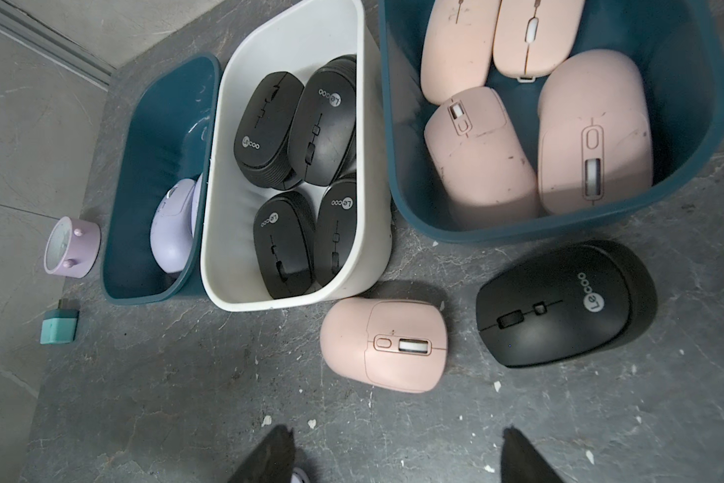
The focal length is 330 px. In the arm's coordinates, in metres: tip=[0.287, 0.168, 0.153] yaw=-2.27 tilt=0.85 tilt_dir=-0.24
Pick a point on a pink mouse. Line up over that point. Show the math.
Pink mouse: pixel (384, 343)
Where the gripper would land: (498, 392)
Gap right in the picture ≈ -0.066 m
Gap up in the picture ≈ 0.028 m
Picture right, in the arm's axes = (cos(yaw), sin(yaw)) = (cos(-2.27), sin(-2.27)) = (-0.644, -0.765)
Picture up, in the arm's axes = (-sin(yaw), cos(yaw)) = (0.765, -0.644)
Move = gap right · picture right + gap up · picture up = -0.066 · (-0.644, -0.765) + 0.028 · (0.765, -0.644) = (0.064, 0.032) m
Goal = tip + move = (0.287, 0.168) + (0.064, 0.032) = (0.351, 0.200) m
Length of the move = √(0.064² + 0.032²) = 0.072 m
Lined up before moving (within 0.02 m)? 0.072 ≥ 0.02, so no
